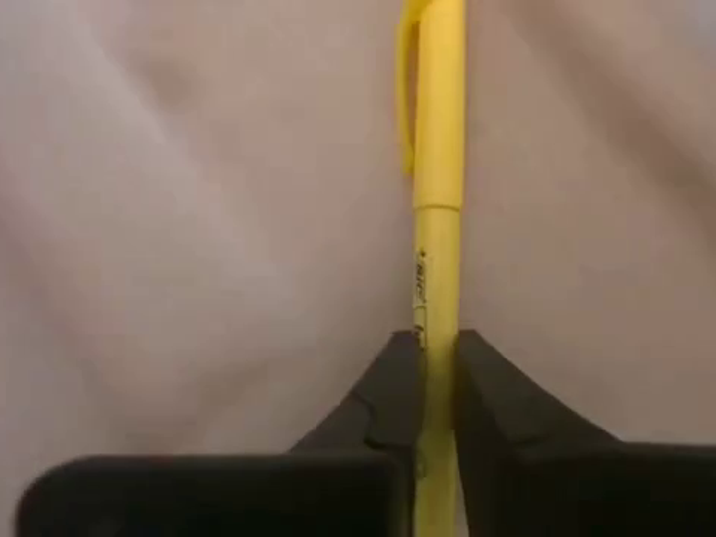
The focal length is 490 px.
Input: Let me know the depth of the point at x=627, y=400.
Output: 109 mm
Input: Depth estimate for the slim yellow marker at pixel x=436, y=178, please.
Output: 104 mm
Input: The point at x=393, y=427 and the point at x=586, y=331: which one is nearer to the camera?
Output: the point at x=393, y=427
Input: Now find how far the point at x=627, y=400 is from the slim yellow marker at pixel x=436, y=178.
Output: 68 mm
